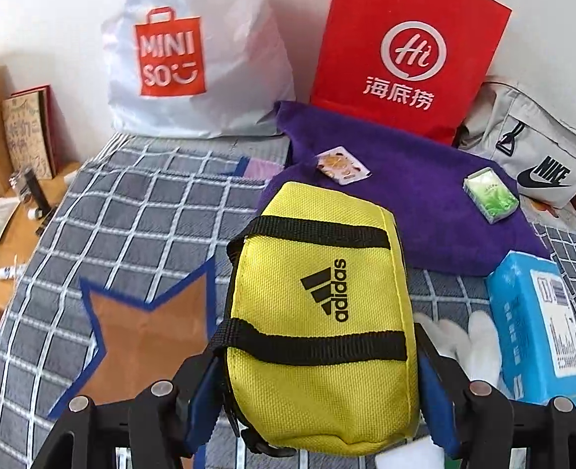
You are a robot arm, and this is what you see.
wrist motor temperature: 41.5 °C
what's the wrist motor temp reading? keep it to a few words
41.5 °C
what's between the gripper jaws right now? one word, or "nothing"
Pouch
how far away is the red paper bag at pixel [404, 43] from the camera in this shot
about 303 mm
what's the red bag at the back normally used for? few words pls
carrying purchases or food
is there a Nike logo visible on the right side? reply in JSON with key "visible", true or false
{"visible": true}
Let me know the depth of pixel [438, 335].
about 187 mm
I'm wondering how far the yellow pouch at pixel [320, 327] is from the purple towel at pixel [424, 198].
about 312 mm
